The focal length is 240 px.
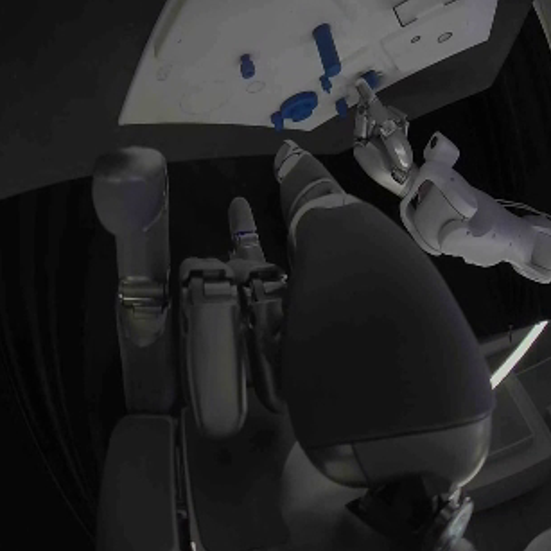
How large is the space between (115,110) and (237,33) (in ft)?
0.522

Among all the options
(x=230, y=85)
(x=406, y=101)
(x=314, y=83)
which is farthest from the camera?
(x=406, y=101)

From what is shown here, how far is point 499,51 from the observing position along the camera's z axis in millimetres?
240

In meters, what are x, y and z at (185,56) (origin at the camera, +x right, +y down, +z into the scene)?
(-0.078, -0.139, 0.157)

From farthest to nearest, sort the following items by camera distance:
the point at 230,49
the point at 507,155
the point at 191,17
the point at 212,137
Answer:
1. the point at 507,155
2. the point at 212,137
3. the point at 230,49
4. the point at 191,17

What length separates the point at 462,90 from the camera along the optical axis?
42.9 cm

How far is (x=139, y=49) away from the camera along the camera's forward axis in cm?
15.3

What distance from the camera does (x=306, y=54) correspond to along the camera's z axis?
8.15 inches

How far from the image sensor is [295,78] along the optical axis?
25.8 centimetres

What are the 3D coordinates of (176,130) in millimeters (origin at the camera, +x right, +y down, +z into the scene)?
(-145, -160, 303)

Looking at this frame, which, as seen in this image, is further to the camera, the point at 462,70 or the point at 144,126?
the point at 462,70

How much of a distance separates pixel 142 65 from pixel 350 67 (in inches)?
10.01

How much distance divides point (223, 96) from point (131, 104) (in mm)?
108

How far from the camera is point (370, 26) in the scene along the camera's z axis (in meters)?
0.184

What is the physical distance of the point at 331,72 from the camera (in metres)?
0.177

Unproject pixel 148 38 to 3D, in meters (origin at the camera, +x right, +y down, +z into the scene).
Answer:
(-0.113, -0.152, 0.147)

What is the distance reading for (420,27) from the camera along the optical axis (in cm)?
18.4

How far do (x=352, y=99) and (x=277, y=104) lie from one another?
153 mm

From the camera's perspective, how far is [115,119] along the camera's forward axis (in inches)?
8.82

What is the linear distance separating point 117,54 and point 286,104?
0.240 metres

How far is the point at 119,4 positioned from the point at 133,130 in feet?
0.546

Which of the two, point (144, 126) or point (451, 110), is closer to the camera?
point (144, 126)
